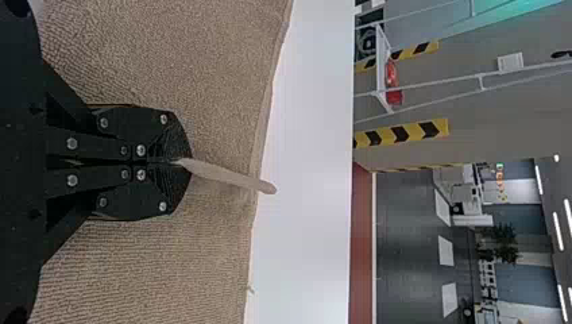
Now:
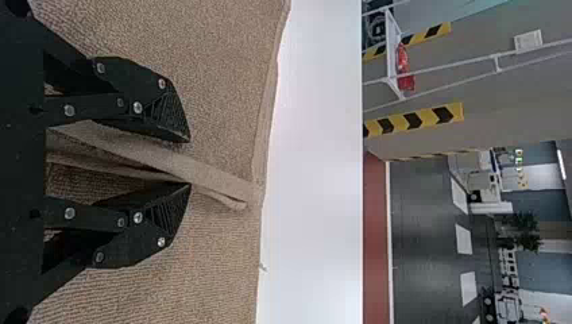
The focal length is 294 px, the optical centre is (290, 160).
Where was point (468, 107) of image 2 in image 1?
[454, 123]
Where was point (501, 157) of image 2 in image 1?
[482, 171]
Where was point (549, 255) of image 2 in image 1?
[527, 268]
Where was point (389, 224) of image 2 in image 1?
[374, 235]
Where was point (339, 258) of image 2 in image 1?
[326, 277]
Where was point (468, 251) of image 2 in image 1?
[450, 263]
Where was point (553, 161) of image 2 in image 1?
[531, 176]
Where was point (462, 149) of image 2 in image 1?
[446, 163]
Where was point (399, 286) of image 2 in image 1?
[383, 297]
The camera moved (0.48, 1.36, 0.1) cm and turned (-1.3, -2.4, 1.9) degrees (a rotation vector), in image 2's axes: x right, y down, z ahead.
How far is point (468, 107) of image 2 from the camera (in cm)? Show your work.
In image 1: (454, 123)
Lens distortion: small
Without the rotation = (454, 123) rotated by (1.3, 2.4, -1.9) degrees = (470, 109)
Disparity in x = 470 - 468 = 2 px, too small to triangulate
Depth by eye ≈ 180.5 cm
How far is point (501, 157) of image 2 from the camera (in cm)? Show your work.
In image 1: (482, 171)
Lens distortion: small
Without the rotation = (482, 171) rotated by (1.3, 2.4, -1.9) degrees = (500, 158)
Disparity in x = 500 - 501 = -1 px, too small to triangulate
Depth by eye ≈ 1020.8 cm
